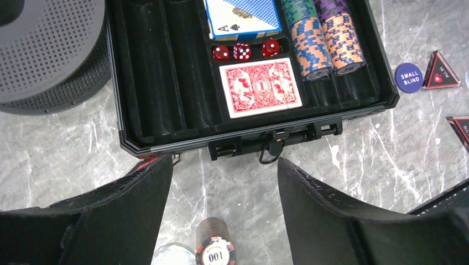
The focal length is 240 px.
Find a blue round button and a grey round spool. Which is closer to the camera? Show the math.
Blue round button: pixel (407, 74), depth ≈ 36.5 cm
Grey round spool: pixel (49, 37), depth ≈ 22.6 cm
Comparison: 22.6 < 36.5
Closer: grey round spool
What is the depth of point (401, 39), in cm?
37.3
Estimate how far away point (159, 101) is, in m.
0.277
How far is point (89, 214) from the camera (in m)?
0.064
